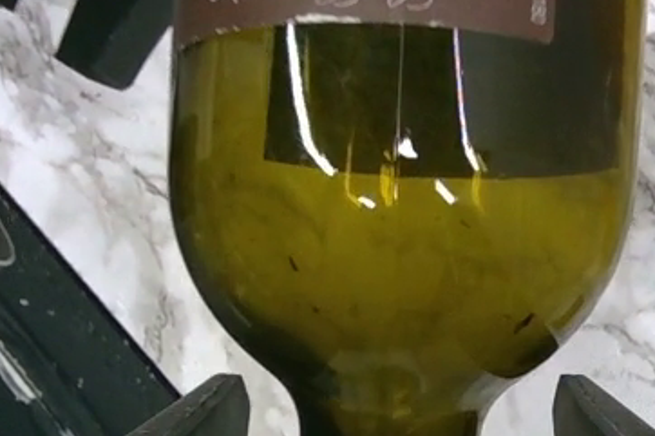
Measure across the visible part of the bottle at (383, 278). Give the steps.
True span: about 6.1 cm
Edges: (190, 270), (600, 289)
Span in pixels = sqrt((600 - 190)^2 + (289 - 270)^2) = 410 px
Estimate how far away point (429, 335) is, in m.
0.106
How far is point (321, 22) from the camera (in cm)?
9.3
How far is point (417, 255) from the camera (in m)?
0.100
